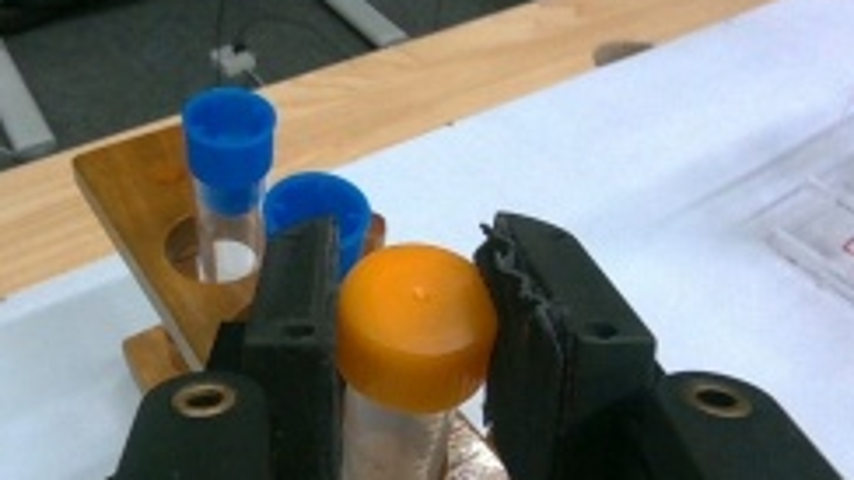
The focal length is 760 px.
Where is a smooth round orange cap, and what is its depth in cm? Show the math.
Pixel: (418, 317)
Edges: (416, 247), (416, 411)
Size in the image = 411 - 247 = 164 px
Real size: about 2.0 cm
Distance = focal length * real size / size in the image = 760 * 2.0 / 164 = 9.3 cm
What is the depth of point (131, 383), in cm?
24.1
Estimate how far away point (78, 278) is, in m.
0.272
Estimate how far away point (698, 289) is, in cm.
27.8
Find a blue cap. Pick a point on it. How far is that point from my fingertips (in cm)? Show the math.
Where the fingertips would meet: at (407, 307), depth: about 11.4 cm
Blue cap: at (225, 113), depth: about 13.6 cm
Ahead = object depth - fingertip depth = 13.6 - 11.4 = 2.2 cm
Right of the fingertips: about -3.1 cm
Down from the fingertips: about -3.3 cm
Total distance = sqrt(ahead^2 + right^2 + down^2) = sqrt(2.2^2 + (-3.1)^2 + (-3.3)^2) = 5.0 cm
